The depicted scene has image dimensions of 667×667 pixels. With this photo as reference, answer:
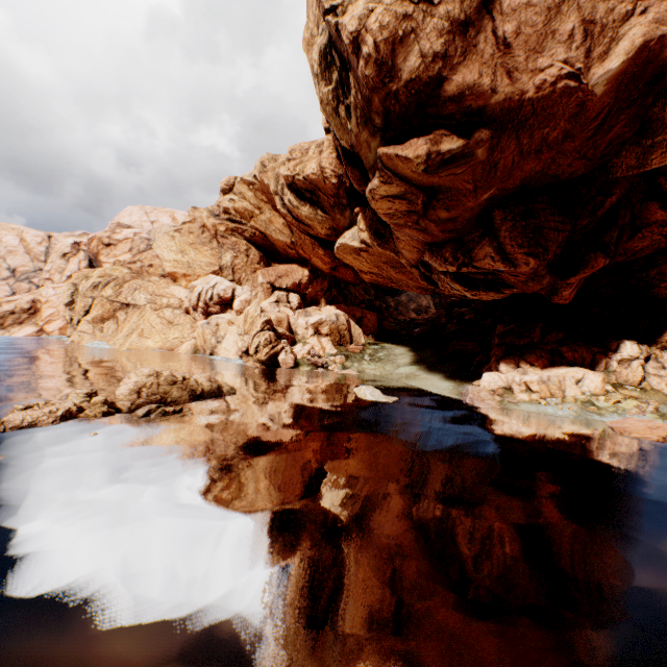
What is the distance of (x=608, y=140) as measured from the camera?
22672 mm

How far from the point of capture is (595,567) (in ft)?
33.1

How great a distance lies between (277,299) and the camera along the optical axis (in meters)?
53.4

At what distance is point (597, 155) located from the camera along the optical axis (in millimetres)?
24016

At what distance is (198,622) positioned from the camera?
24.7 ft

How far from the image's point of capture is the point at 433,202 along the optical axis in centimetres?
2636

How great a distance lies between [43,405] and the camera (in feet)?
67.2

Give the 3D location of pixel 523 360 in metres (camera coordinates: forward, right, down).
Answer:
(33.91, 19.34, 2.70)

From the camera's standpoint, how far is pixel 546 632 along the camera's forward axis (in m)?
7.82

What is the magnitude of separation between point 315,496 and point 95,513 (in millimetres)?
7570

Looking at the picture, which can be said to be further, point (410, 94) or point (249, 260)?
point (249, 260)

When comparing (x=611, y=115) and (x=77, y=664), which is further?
(x=611, y=115)

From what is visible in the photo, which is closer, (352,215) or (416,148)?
(416,148)

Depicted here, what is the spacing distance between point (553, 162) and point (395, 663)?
96.4 ft

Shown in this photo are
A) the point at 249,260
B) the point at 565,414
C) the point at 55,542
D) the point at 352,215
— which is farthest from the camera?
the point at 249,260

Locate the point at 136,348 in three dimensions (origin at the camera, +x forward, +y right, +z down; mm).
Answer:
(54750, -32422, 2481)

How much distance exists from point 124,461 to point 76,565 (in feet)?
22.3

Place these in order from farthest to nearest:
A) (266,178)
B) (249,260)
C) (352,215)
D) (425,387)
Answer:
(249,260) > (266,178) > (352,215) > (425,387)

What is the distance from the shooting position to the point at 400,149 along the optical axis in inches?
896

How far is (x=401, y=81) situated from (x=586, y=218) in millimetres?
18612

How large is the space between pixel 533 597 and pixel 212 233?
68.6m

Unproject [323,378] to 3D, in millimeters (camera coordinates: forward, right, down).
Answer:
(38906, -1155, 5289)

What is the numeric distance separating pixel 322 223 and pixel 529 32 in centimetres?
3027
